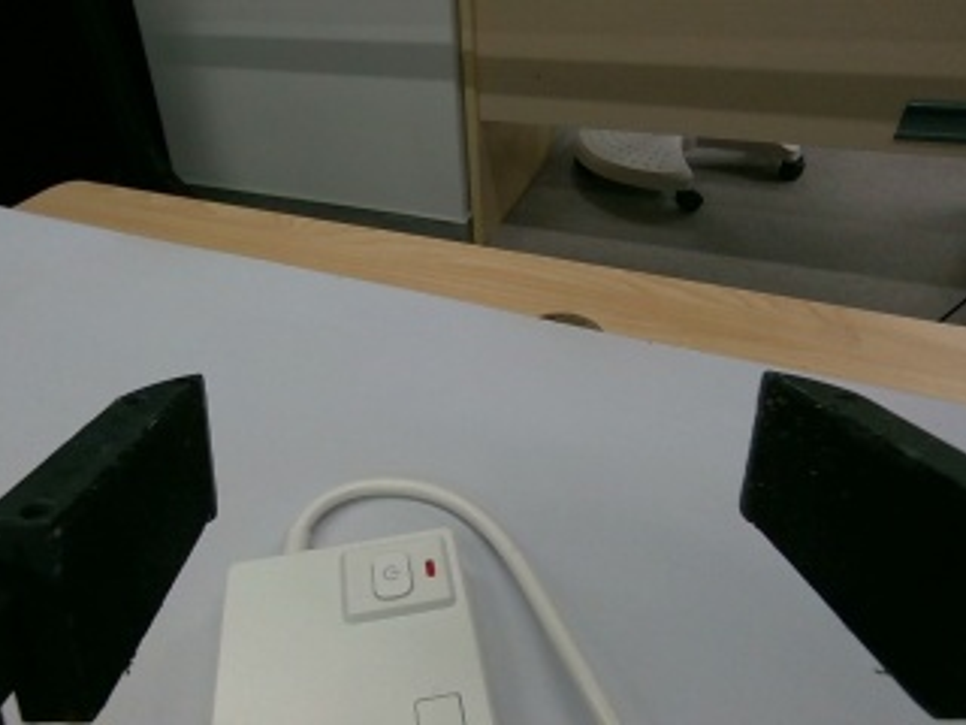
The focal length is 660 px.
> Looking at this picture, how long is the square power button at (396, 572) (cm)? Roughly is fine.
about 4 centimeters
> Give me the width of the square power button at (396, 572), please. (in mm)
about 25 millimeters
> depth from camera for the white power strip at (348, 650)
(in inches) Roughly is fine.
about 8 inches
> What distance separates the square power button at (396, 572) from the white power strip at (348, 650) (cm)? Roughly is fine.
about 3 centimeters
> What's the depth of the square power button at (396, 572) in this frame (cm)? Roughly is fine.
about 23 centimeters
